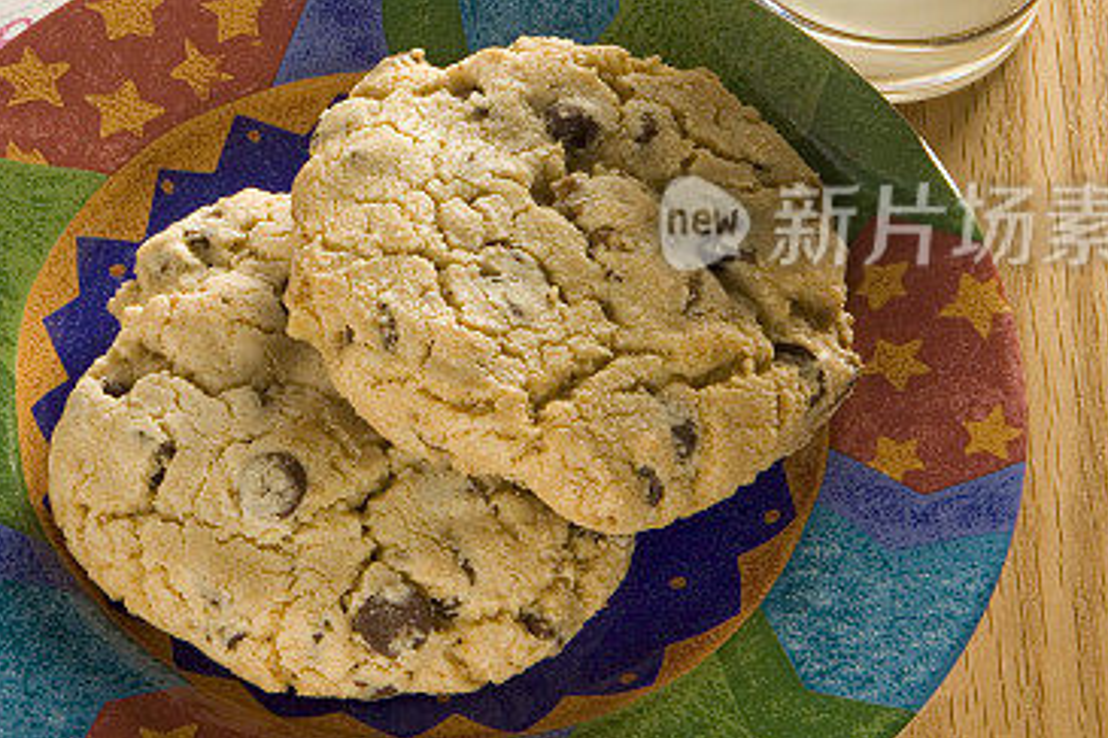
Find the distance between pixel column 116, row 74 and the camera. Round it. about 0.56 m
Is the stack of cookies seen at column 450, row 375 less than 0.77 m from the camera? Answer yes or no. yes
